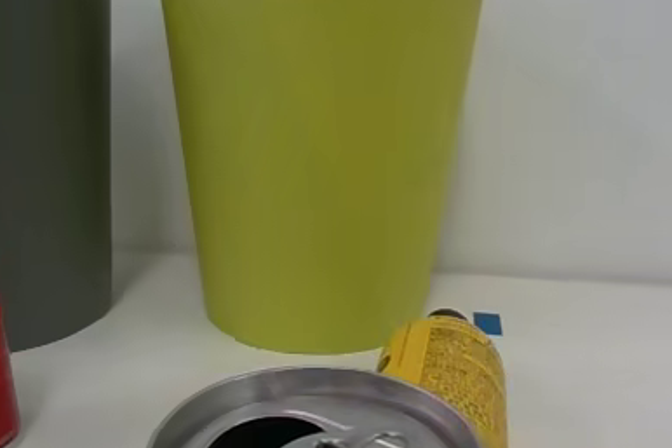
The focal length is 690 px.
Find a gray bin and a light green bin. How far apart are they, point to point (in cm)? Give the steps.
Gray bin: at (6, 79), depth ~ 35.5 cm
Light green bin: at (317, 126), depth ~ 36.4 cm
Gap in the image plane ~ 16.5 cm
Depth gap = 36.4 - 35.5 = 0.9 cm
Distance = sqrt(gap in the image plane**2 + depth gap**2) = sqrt(16.5**2 + 0.9**2) = 16.5 cm
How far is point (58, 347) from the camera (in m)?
0.431
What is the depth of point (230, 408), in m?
0.121
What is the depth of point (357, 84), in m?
0.354
